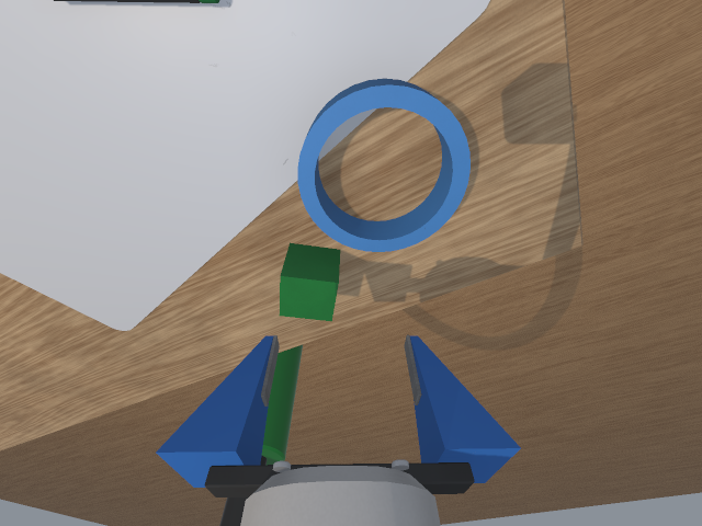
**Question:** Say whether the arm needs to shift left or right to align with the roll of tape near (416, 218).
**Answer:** For alignment with the roll of tape near (416, 218), the direction of travel is right.

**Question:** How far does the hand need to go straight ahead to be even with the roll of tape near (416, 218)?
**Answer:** The gripper's remaining advance to be level with the roll of tape near (416, 218) is 7.8 cm.

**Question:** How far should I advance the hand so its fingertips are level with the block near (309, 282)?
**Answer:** The forward offset of the block near (309, 282) from the gripper's fingertips along the gripper's axis is 5.4 cm.

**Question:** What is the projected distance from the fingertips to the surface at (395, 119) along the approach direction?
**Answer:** Counting only the direction the gripper points, the surface at (395, 119) is ahead of the jaw tips by 9.5 cm.

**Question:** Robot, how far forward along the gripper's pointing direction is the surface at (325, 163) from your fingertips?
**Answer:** Counting only the direction the gripper points, the surface at (325, 163) is ahead of the jaw tips by 9.4 cm.

